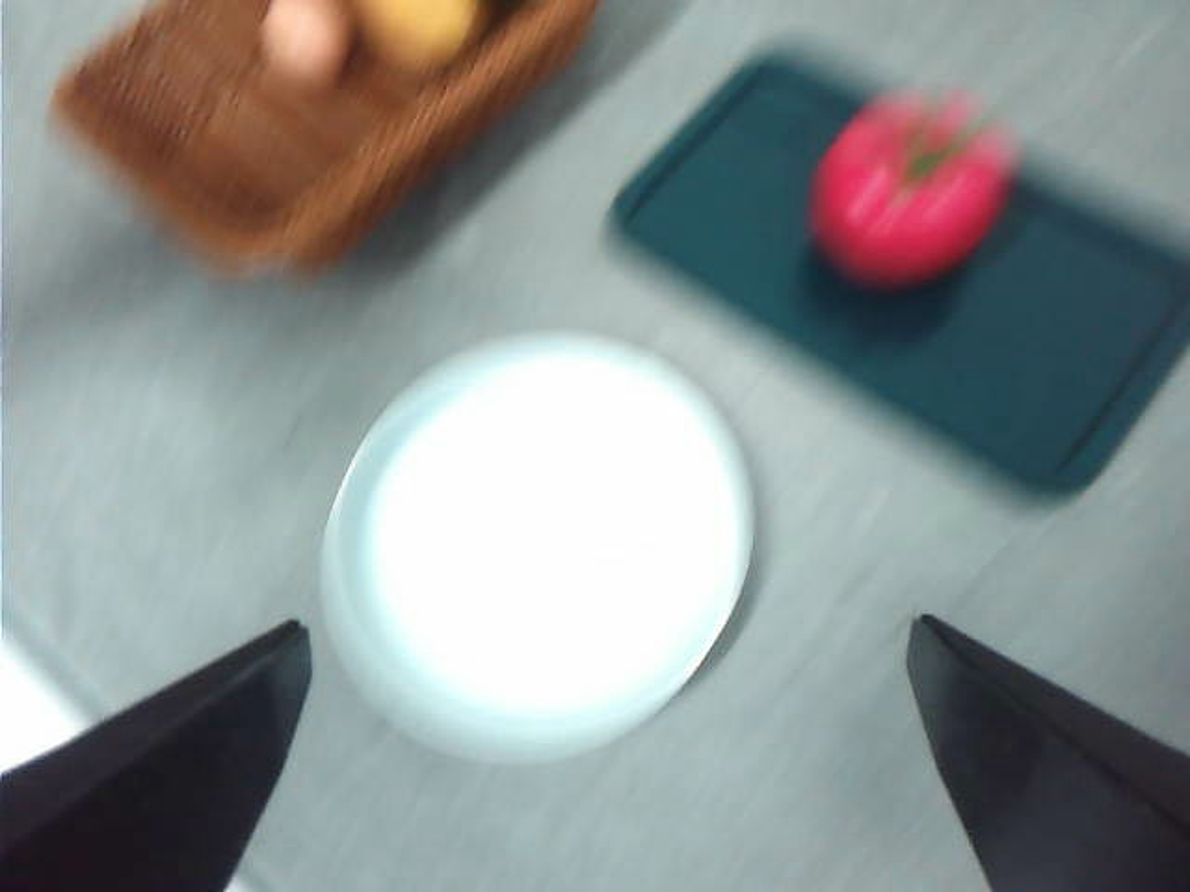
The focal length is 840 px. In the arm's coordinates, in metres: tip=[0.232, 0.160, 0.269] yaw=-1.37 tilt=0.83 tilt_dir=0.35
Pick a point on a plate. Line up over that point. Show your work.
Plate: pixel (542, 541)
Where the gripper would land: (699, 777)
Offset right in the image ≈ -0.067 m
Offset up in the image ≈ 0.098 m
Image right, in the arm's axes = (cos(yaw), sin(yaw)) = (cos(-1.37), sin(-1.37)) = (0.199, -0.980)
Image up, in the arm's axes = (-sin(yaw), cos(yaw)) = (0.980, 0.199)
Move = offset right × image right + offset up × image up = -0.067 × (0.199, -0.980) + 0.098 × (0.980, 0.199) = (0.083, 0.085) m
Goal = tip + move = (0.232, 0.160) + (0.083, 0.085) = (0.315, 0.245) m
Distance to move = √(0.083² + 0.085²) = 0.119 m
Lined up before the move (within 0.02 m)? 0.119 ≥ 0.02, so no
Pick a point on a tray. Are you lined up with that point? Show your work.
Tray: pixel (1062, 314)
Where the gripper would land: (699, 777)
Offset right in the image ≈ 0.177 m
Offset up in the image ≈ 0.201 m
Image right, in the arm's axes = (cos(yaw), sin(yaw)) = (cos(-1.37), sin(-1.37)) = (0.199, -0.980)
Image up, in the arm's axes = (-sin(yaw), cos(yaw)) = (0.980, 0.199)
Move = offset right × image right + offset up × image up = 0.177 × (0.199, -0.980) + 0.201 × (0.980, 0.199) = (0.232, -0.133) m
Goal = tip + move = (0.232, 0.160) + (0.232, -0.133) = (0.464, 0.027) m
Distance to move = √(0.232² + (-0.133)²) = 0.267 m
Lined up (within 0.02 m)? 0.267 ≥ 0.02, so no
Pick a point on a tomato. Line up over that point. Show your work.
Tomato: pixel (908, 184)
Where the gripper would land: (699, 777)
Offset right in the image ≈ 0.101 m
Offset up in the image ≈ 0.232 m
Image right, in the arm's axes = (cos(yaw), sin(yaw)) = (cos(-1.37), sin(-1.37)) = (0.199, -0.980)
Image up, in the arm's axes = (-sin(yaw), cos(yaw)) = (0.980, 0.199)
Move = offset right × image right + offset up × image up = 0.101 × (0.199, -0.980) + 0.232 × (0.980, 0.199) = (0.247, -0.053) m
Goal = tip + move = (0.232, 0.160) + (0.247, -0.053) = (0.479, 0.107) m
Distance to move = √(0.247² + (-0.053)²) = 0.253 m
Lined up before the move (within 0.02 m)? 0.253 ≥ 0.02, so no
